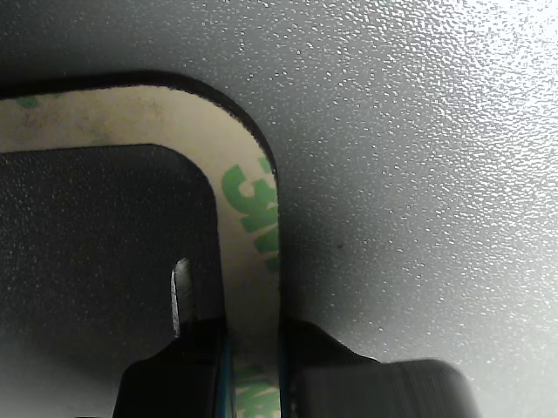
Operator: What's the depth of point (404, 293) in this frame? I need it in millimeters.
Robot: About 122 millimeters.
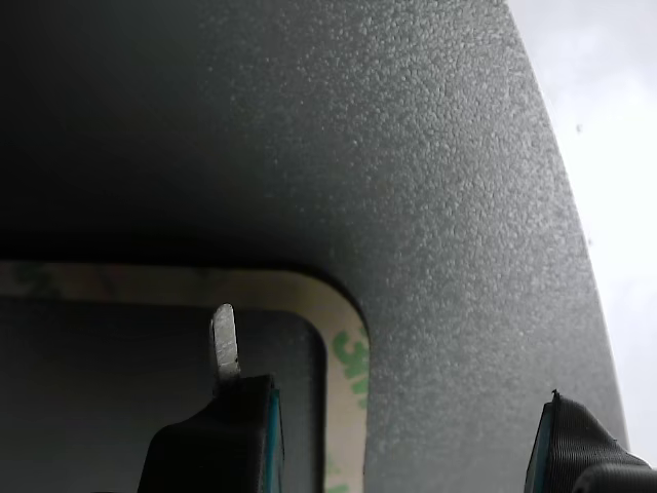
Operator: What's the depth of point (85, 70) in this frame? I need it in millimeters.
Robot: About 158 millimeters.
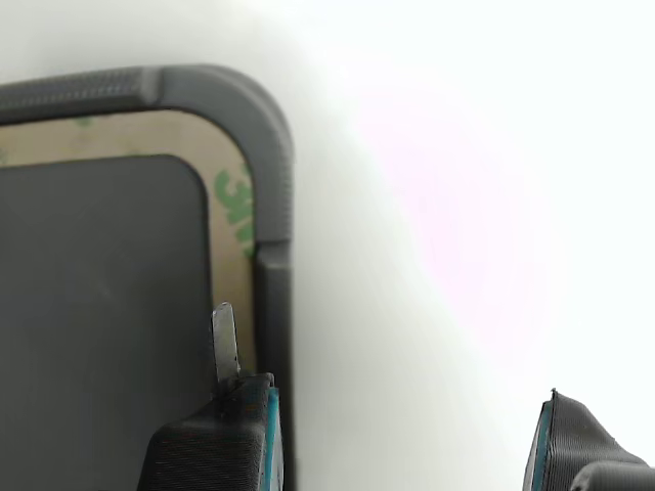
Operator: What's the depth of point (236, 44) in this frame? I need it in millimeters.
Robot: About 207 millimeters.
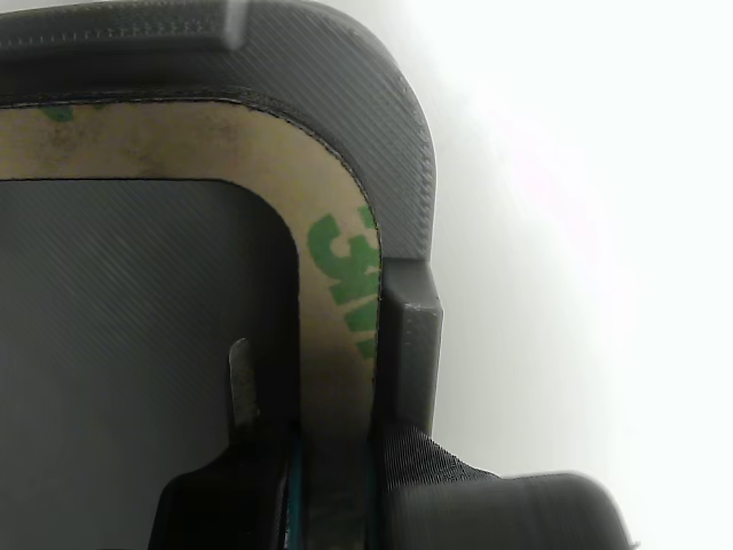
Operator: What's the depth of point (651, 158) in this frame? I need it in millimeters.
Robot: About 184 millimeters.
